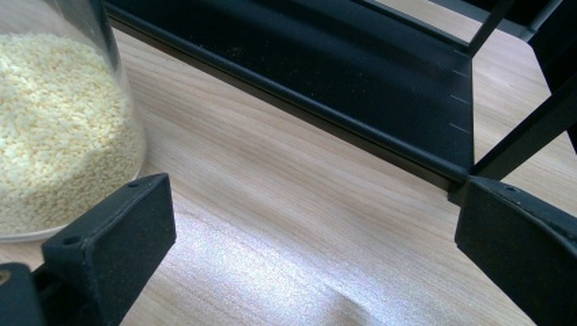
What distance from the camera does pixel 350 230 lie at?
185 mm

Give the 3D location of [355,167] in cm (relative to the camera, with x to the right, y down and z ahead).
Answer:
(5.0, 0.4, 22.0)

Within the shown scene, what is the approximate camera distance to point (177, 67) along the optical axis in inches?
10.05

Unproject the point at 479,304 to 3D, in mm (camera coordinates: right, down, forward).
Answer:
(113, 84, 173)

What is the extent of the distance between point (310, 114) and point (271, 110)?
0.033 metres

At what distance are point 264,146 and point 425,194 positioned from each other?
12.4cm

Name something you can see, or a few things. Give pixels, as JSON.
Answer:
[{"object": "grain jar", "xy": [60, 122]}]

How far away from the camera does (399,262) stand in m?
0.178

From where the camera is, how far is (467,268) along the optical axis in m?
0.188

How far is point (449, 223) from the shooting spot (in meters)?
0.208

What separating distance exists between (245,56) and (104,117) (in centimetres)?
15.1

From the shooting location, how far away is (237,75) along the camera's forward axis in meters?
0.242

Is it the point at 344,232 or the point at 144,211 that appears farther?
the point at 344,232

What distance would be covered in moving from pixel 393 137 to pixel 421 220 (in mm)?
63

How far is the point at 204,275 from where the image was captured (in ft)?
0.488

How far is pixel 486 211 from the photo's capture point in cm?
7.9

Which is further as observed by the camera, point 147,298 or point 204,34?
point 204,34

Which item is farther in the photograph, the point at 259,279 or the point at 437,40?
the point at 437,40
